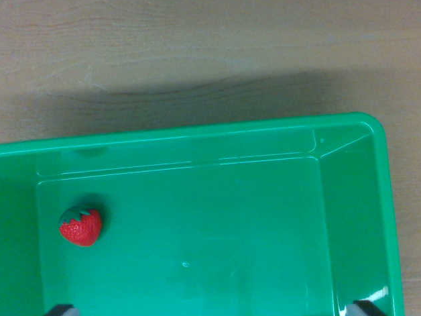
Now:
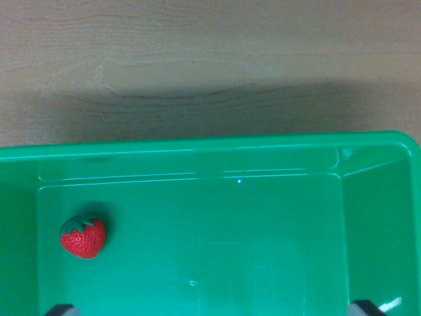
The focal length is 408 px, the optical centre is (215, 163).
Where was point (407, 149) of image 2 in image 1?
[370, 127]
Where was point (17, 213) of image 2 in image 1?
[18, 206]
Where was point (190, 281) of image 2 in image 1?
[183, 263]
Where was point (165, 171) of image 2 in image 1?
[155, 162]
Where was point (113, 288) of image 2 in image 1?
[112, 273]
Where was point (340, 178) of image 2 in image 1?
[317, 160]
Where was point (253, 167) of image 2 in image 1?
[236, 154]
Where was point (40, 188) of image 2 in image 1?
[39, 183]
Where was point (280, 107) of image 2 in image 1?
[260, 97]
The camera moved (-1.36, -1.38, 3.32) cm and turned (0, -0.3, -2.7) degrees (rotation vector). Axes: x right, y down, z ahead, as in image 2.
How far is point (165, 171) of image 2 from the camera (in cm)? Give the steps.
Match in image 1: (155, 162)
Lens distortion: small
Corrected for the turn = (155, 162) rotated by (0, 0.3, 2.7) degrees = (157, 159)
Parallax in y = 159 - 171 = -12 px
Pixels from centre = 159 - 163 = -4 px
Depth = (focal length * move down - pixels from centre * move ahead) / parallax = (408 * (-1.38) - (-4) * 3.32) / (-12) = (-563.04 - (-13.28)) / (-12) = -549.76 / (-12) = 45.8 cm
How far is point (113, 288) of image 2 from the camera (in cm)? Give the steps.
Match in image 1: (112, 273)
Lens distortion: small
Corrected for the turn = (112, 273) rotated by (0, 0.3, 2.7) degrees = (109, 268)
Parallax in y = 268 - 288 = -20 px
Pixels from centre = 268 - 163 = 105 px
Depth = (focal length * move down - pixels from centre * move ahead) / parallax = (408 * (-1.38) - 105 * 3.32) / (-20) = (-563.04 - 348.6) / (-20) = -911.64 / (-20) = 45.6 cm
